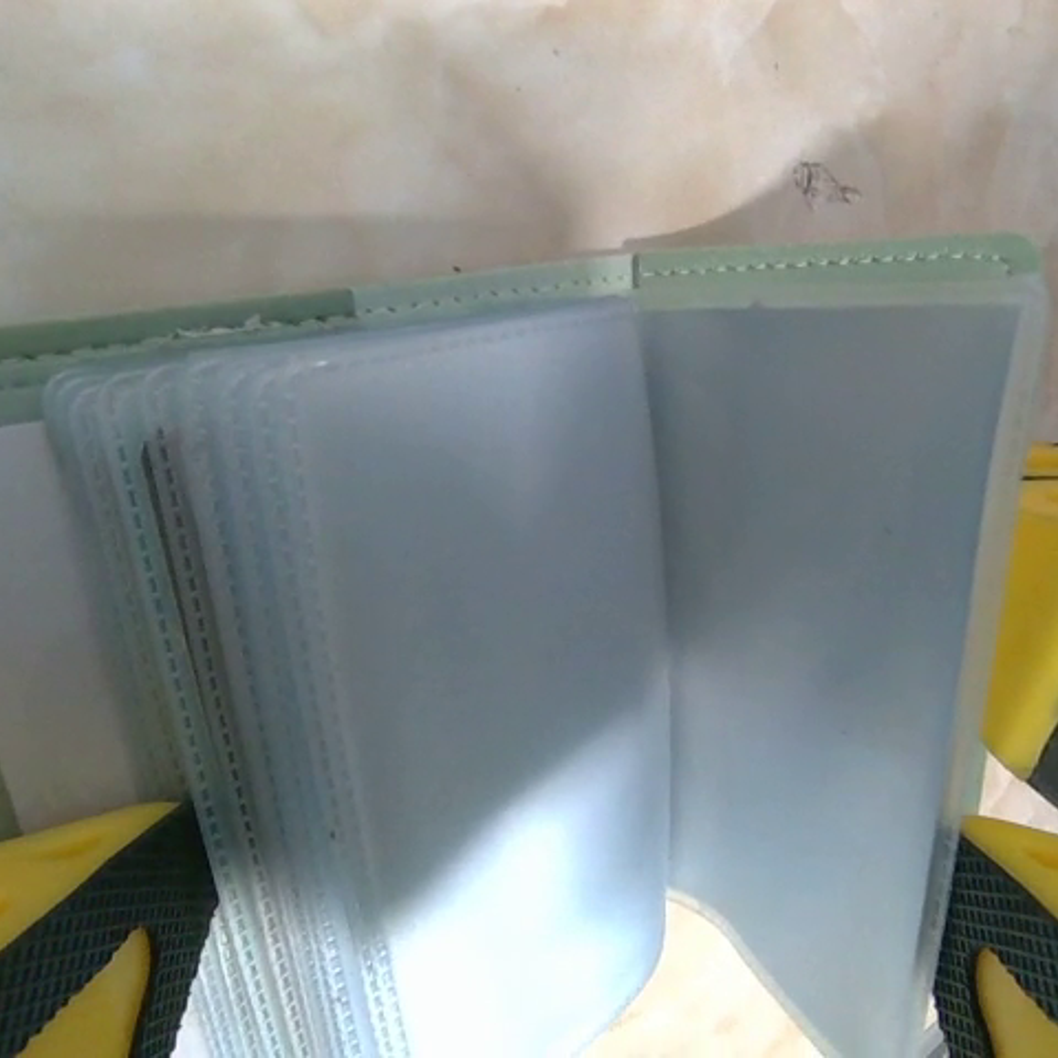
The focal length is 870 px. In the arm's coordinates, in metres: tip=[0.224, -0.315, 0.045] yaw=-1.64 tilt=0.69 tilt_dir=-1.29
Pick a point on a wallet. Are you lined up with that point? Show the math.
Wallet: pixel (525, 605)
Spot straight below the gripper: (510, 810)
Offset right in the image ≈ 0.002 m
Offset up in the image ≈ 0.025 m
Image right, in the arm's axes = (cos(yaw), sin(yaw)) = (cos(-1.64), sin(-1.64)) = (-0.069, -0.998)
Image up, in the arm's axes = (-sin(yaw), cos(yaw)) = (0.998, -0.069)
Move = offset right × image right + offset up × image up = 0.002 × (-0.069, -0.998) + 0.025 × (0.998, -0.069) = (0.025, -0.004) m
Target = tip + move = (0.224, -0.315) + (0.025, -0.004) = (0.249, -0.319) m
Length of the move = √(0.025² + (-0.004)²) = 0.025 m
Lined up (within 0.02 m)? 0.025 ≥ 0.02, so no
